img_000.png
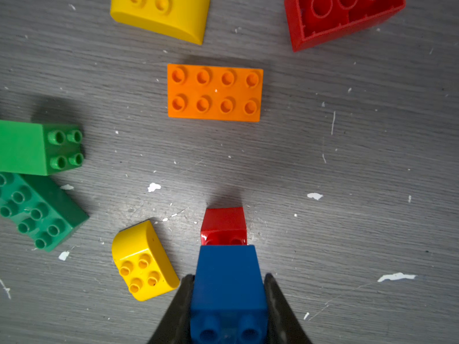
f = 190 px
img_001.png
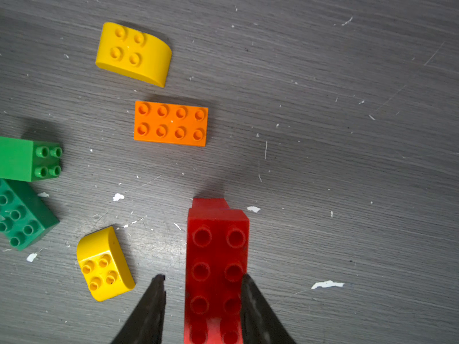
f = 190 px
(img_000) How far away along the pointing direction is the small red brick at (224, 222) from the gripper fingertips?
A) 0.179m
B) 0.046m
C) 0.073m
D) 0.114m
B
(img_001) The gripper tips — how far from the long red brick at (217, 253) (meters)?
0.017m
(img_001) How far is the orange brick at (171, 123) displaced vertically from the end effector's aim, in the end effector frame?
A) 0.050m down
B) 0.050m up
B
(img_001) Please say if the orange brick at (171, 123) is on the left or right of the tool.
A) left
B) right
A
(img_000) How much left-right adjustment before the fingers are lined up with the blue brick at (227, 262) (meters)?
0.002m to the left
